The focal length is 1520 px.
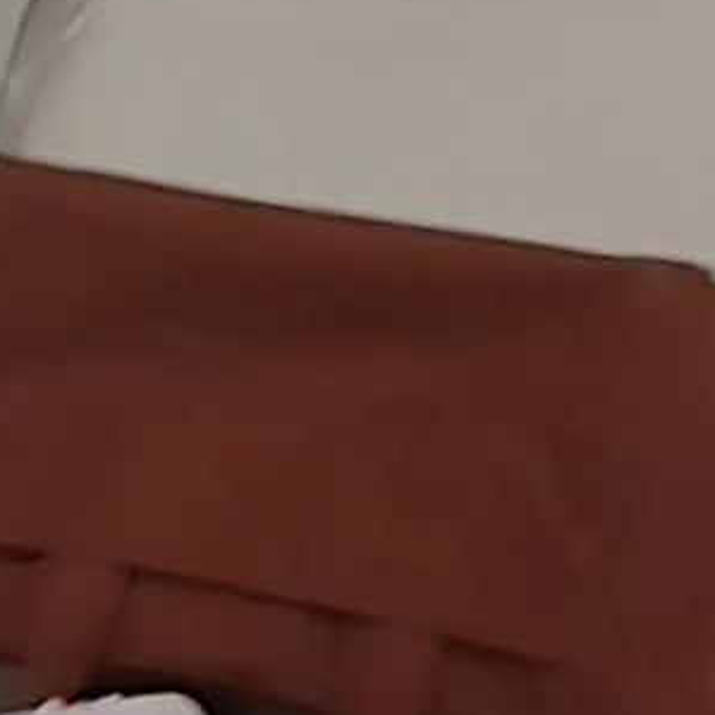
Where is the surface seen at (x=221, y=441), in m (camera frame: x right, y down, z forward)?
(-0.045, 0.028, 0.501)

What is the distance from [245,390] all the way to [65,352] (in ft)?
0.211

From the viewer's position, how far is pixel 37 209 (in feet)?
1.731

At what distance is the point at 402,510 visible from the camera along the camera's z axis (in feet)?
1.579

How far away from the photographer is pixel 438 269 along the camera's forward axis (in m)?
0.499

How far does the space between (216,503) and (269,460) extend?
2.2 centimetres

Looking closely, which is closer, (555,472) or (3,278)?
(555,472)

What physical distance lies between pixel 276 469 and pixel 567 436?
0.310 ft

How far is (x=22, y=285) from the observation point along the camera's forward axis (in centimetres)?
52.1

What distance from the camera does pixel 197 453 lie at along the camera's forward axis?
501 mm

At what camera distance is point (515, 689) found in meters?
0.470

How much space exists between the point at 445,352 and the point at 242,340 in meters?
0.069

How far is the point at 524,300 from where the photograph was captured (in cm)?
48.8

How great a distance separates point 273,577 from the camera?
487mm

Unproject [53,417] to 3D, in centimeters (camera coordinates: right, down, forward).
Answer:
(-10.3, 2.0, 50.9)

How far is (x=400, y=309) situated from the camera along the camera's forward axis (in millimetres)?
498

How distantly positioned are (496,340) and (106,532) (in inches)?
5.58

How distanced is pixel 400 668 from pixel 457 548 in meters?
0.041

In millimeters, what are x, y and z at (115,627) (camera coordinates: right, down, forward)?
(-78, 88, 490)
